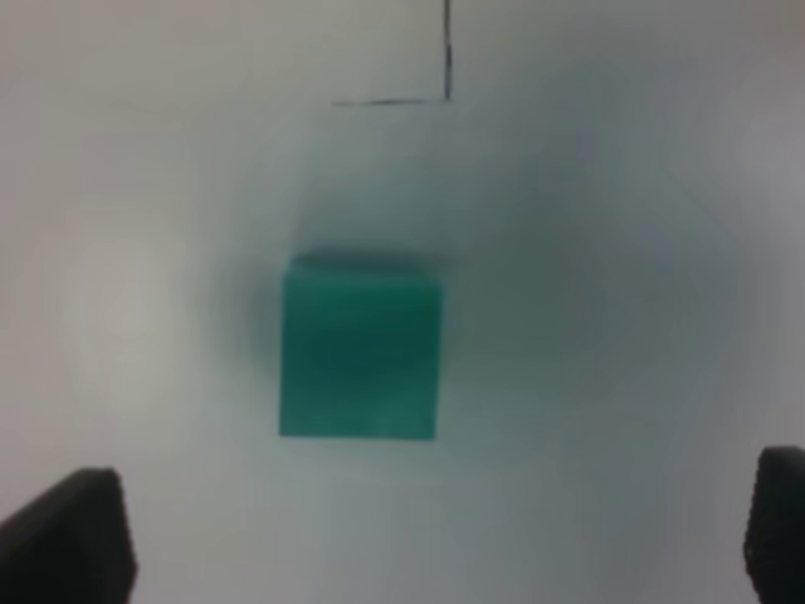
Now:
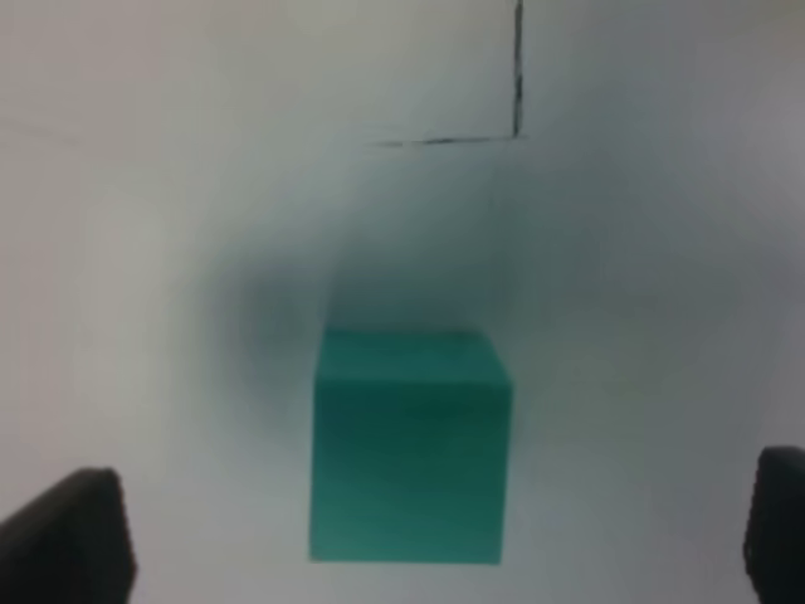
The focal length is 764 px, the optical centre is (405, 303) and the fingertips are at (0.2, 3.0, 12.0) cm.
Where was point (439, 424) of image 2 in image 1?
[383, 319]
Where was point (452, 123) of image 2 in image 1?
[394, 86]
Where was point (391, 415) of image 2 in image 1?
[346, 312]
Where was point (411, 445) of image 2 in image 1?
[362, 335]
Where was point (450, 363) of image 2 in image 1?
[394, 277]
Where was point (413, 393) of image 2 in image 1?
[363, 294]
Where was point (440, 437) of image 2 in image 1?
[385, 329]
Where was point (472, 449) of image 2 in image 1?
[410, 339]
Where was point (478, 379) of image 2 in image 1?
[414, 286]
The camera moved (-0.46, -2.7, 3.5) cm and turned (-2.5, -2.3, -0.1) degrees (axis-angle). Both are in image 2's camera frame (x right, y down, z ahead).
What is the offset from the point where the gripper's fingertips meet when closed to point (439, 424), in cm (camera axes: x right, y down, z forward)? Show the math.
Match in image 1: (383, 319)
Lens distortion: small
Without the rotation = (383, 319) rotated by (2.5, 2.3, 0.1) degrees = (414, 286)
Disparity in y = 286 - 424 = -138 px
Pixels from centre = 286 - 303 = -17 px
Depth = (focal length * move down - pixels from centre * move ahead) / disparity = (764 * (-2.7) - (-17) * 3.5) / (-138) = (-2062.8 - (-59.5)) / (-138) = -2003.3 / (-138) = 14.5 cm
Right of the camera = (x - centre x) * depth / focal length = (439 - 405) * 14.5 / 764 = 0.6 cm
Down from the camera = (y - centre y) * depth / focal length = (424 - 303) * 14.5 / 764 = 2.3 cm
Offset = (right, down, depth) - fingertips = (0.6, 2.3, 14.5) - (0.2, 3.0, 12.0) = (0.4, -0.7, 2.5) cm
Between the fingers? no
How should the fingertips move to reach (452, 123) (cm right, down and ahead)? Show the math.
Match in image 1: (394, 86)
Lens distortion: small
Without the rotation = (394, 86) rotated by (2.5, 2.3, 0.1) degrees = (425, 49)
Disparity in y = 49 - 123 = -74 px
Pixels from centre = 49 - 303 = -254 px
Depth = (focal length * move down - pixels from centre * move ahead) / disparity = (764 * (-2.7) - (-254) * 3.5) / (-74) = (-2062.8 - (-889)) / (-74) = -1173.8 / (-74) = 15.9 cm
Right of the camera = (x - centre x) * depth / focal length = (452 - 405) * 15.9 / 764 = 1.0 cm
Down from the camera = (y - centre y) * depth / focal length = (123 - 303) * 15.9 / 764 = -3.7 cm
Offset = (right, down, depth) - fingertips = (1.0, -3.7, 15.9) - (0.2, 3.0, 12.0) = (0.8, -6.7, 3.9) cm
Between the fingers? no
